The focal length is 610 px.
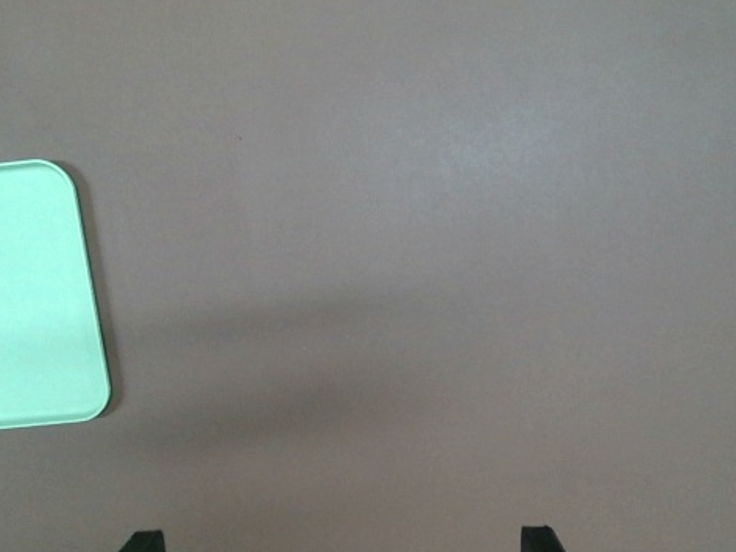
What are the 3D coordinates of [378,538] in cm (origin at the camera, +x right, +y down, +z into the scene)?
(1.1, 28.3, 63.1)

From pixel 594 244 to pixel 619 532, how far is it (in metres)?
0.31

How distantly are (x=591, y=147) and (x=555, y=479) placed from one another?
0.34 m

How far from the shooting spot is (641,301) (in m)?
0.60

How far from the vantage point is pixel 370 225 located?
60.2cm

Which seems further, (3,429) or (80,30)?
(3,429)

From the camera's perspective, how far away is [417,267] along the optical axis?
604mm

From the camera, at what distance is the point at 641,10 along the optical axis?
57.3 centimetres

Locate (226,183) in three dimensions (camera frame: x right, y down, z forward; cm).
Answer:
(-13.8, -9.0, 60.4)

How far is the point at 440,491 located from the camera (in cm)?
62.4

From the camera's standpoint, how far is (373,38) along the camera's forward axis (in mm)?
586

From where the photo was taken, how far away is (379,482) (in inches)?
24.63

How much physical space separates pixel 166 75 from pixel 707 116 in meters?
0.52

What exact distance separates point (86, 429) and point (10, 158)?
0.933 ft

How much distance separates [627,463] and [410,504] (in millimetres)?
233

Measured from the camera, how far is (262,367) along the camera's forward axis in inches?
24.38

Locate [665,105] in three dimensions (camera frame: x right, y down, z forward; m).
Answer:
(0.285, -0.164, 0.580)

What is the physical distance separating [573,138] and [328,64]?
24.5cm

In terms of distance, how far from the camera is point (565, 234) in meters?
0.59

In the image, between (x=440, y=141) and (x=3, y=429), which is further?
(x=3, y=429)
